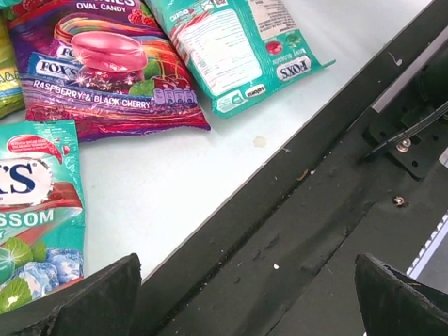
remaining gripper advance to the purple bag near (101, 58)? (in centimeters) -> Roughly 18.0 centimeters ahead of the tips.
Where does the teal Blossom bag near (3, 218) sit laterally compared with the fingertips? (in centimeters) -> Looks like 15.7 centimeters left.
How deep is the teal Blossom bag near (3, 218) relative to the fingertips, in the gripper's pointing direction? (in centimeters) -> Still 6.9 centimeters.
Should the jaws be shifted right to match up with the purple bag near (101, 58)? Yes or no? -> no
